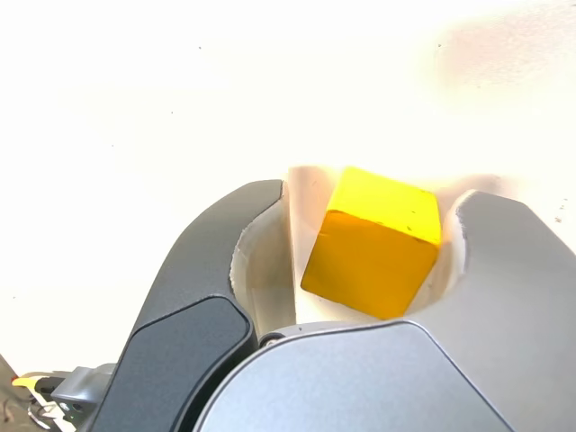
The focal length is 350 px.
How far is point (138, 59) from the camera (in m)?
0.15
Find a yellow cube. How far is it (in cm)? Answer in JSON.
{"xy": [374, 252], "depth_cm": 11.8}
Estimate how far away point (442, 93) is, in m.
0.13
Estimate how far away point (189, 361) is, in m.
0.06
